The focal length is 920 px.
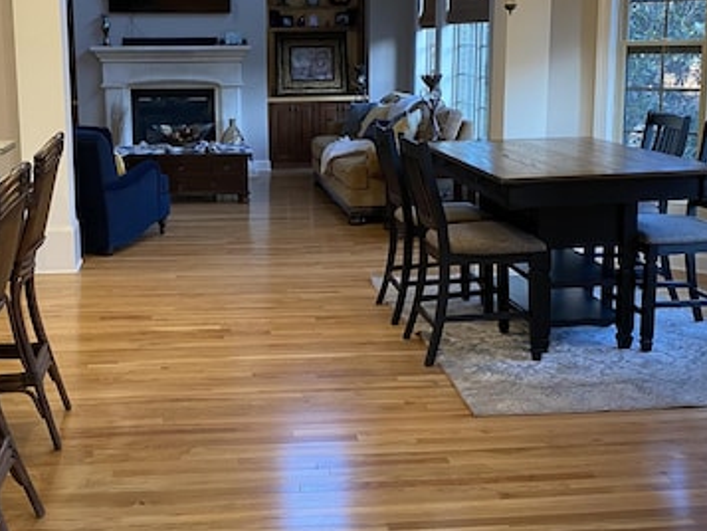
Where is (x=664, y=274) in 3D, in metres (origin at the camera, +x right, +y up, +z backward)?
(1.61, -0.04, -4.98)

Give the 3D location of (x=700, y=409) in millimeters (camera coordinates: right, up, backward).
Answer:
(1312, -540, -3694)

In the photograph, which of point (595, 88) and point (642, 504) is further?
point (595, 88)

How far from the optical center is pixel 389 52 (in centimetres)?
1023

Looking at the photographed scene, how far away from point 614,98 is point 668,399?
2.68 meters

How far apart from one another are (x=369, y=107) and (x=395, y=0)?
78.7 inches

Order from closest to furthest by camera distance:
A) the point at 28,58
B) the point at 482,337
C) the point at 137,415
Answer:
1. the point at 137,415
2. the point at 482,337
3. the point at 28,58

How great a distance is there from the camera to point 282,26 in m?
10.2

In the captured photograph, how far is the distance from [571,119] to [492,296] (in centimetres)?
179

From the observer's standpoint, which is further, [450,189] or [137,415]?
[450,189]

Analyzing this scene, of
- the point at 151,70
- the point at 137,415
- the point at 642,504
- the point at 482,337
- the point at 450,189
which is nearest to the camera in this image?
the point at 642,504

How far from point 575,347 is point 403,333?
31.2 inches

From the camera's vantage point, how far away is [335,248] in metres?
6.47

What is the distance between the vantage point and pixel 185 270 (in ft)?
19.1

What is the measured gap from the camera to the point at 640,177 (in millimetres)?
3966

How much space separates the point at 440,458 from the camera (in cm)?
323

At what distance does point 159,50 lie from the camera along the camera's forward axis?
9585 millimetres

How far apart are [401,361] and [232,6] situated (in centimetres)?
684

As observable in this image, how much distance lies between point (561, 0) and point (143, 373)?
359cm

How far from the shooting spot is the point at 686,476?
10.3ft

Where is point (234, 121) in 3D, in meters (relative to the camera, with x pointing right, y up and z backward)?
(-1.27, 1.53, -9.70)

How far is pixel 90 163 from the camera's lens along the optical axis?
5932 mm

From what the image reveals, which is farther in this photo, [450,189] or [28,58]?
[450,189]
